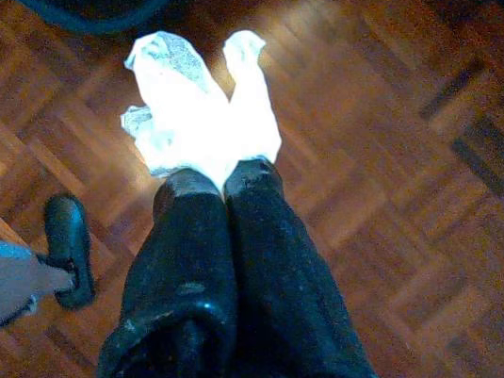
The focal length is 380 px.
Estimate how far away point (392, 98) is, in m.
0.60
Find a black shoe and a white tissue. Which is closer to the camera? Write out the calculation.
Black shoe: pixel (67, 235), depth ≈ 62.3 cm
White tissue: pixel (186, 126), depth ≈ 9.1 cm
Depths: 9.1 < 62.3
Answer: white tissue
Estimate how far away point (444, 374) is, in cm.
63.9
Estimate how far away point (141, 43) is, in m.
0.10
